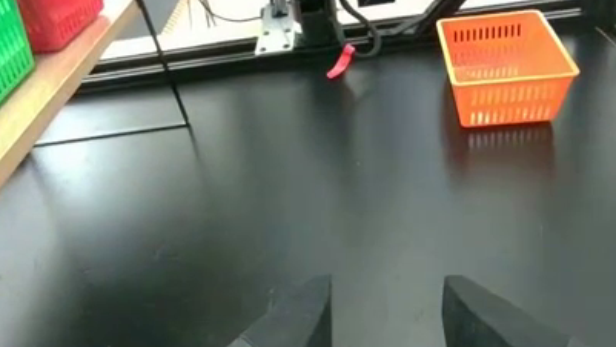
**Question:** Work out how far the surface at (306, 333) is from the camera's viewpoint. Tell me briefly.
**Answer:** Looking through the camera, the surface at (306, 333) is about 0.074 m away.

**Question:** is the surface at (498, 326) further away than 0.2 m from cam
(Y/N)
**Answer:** N.

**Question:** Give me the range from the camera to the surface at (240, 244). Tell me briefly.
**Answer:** In this image, the depth of the surface at (240, 244) is roughly 0.415 m.

